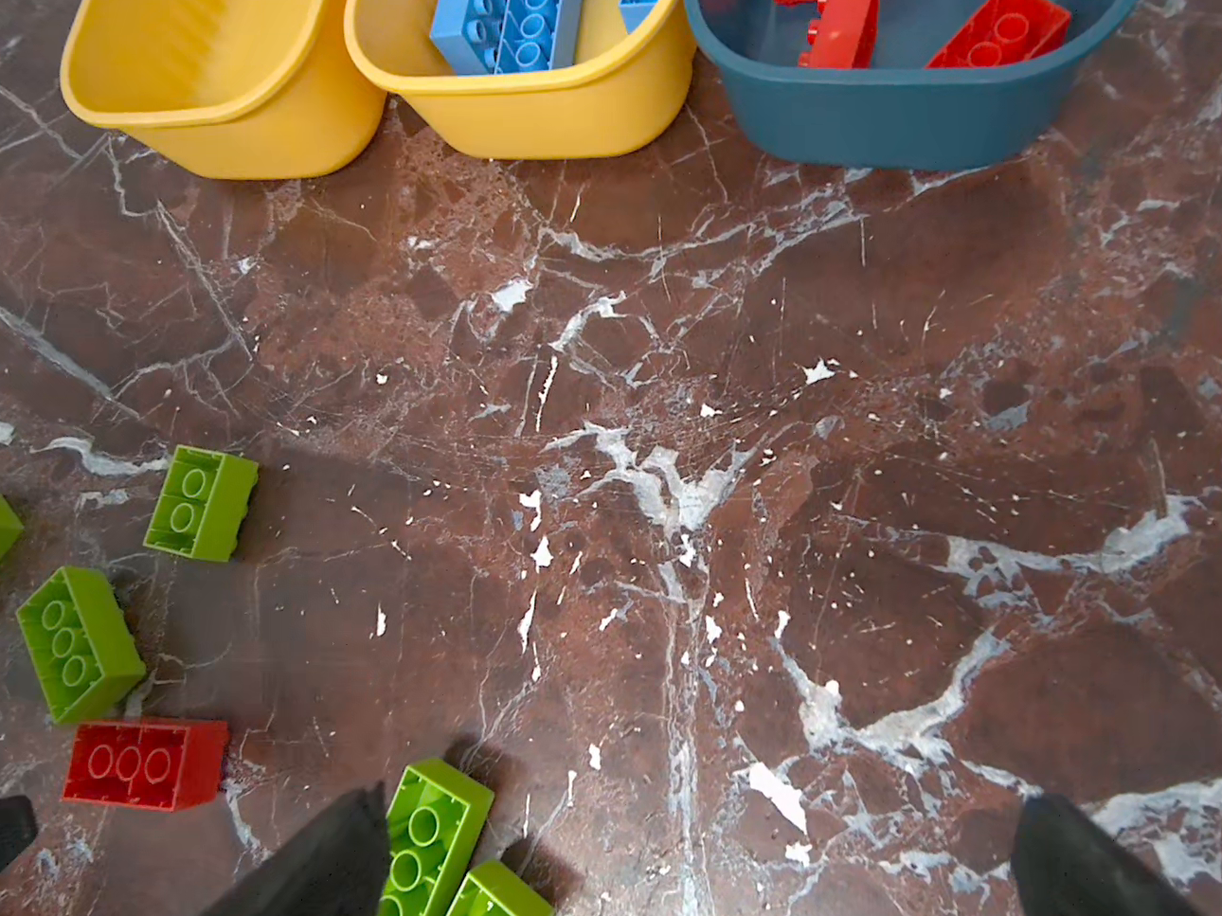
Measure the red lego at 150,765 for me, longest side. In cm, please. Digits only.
7.0
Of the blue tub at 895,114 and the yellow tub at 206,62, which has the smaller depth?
blue tub
